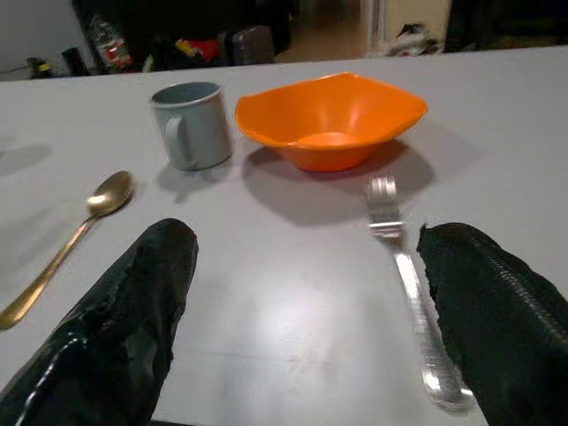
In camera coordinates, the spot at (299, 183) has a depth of 0.364 metres.
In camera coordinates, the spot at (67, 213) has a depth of 0.367 metres.
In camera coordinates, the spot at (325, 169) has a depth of 0.359 metres.
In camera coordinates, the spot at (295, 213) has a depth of 0.327 metres.
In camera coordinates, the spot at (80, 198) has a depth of 0.388 metres.
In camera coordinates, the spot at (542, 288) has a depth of 0.066 metres.
